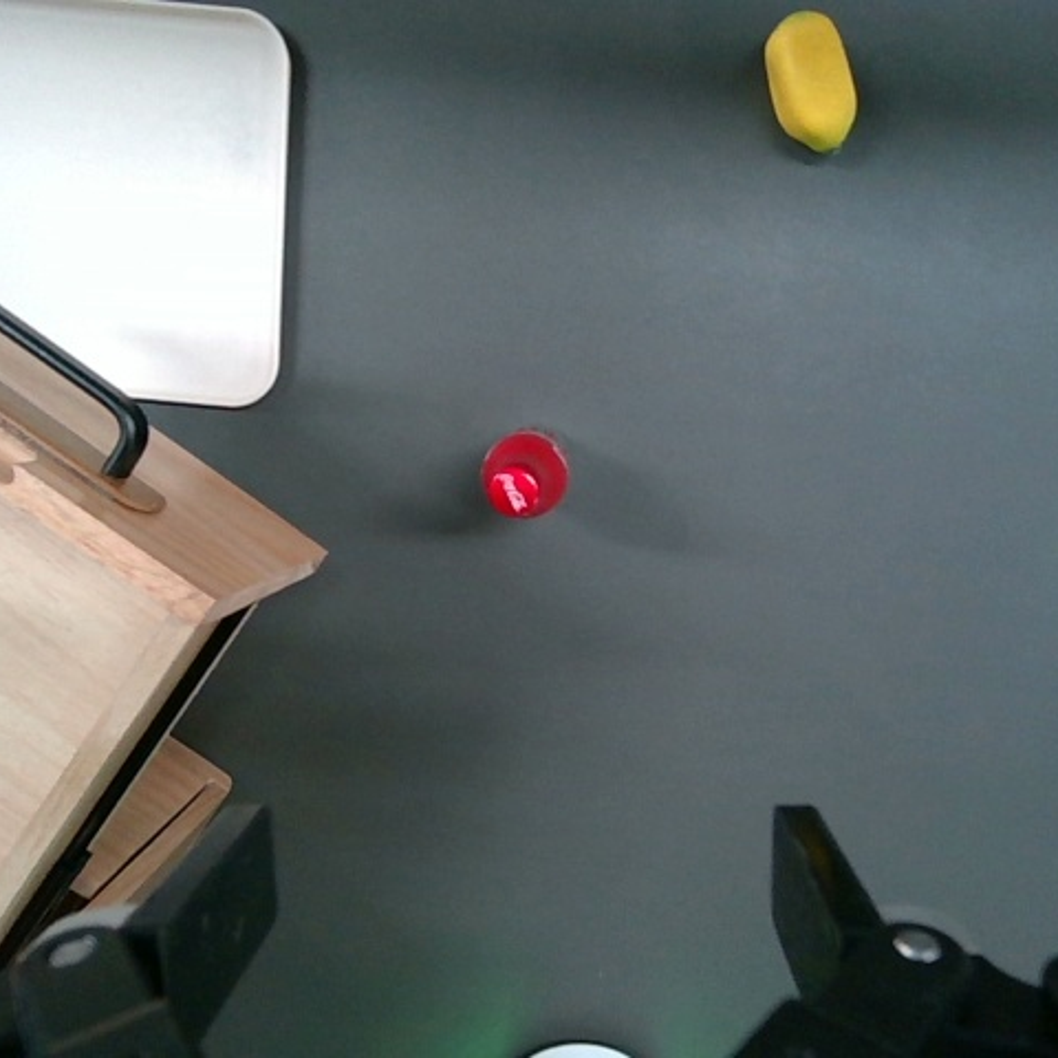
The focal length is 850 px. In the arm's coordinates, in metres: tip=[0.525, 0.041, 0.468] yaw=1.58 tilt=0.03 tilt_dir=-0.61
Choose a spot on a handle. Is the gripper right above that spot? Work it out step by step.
Handle: pixel (7, 331)
Going straight down, the gripper lands at: (567, 504)
Error right in the picture ≈ -0.231 m
Error up in the picture ≈ 0.110 m
Picture right, in the arm's axes = (cos(yaw), sin(yaw)) = (cos(1.58), sin(1.58)) = (-0.009, 1.000)
Picture up, in the arm's axes = (-sin(yaw), cos(yaw)) = (-1.000, -0.009)
Move = error right × picture right + error up × picture up = -0.231 × (-0.009, 1.000) + 0.110 × (-1.000, -0.009) = (-0.108, -0.232) m
Goal = tip + move = (0.525, 0.041) + (-0.108, -0.232) = (0.417, -0.191) m
Distance to move = √((-0.108)² + (-0.232)²) = 0.256 m
Lined up (within 0.02 m)? 0.256 ≥ 0.02, so no
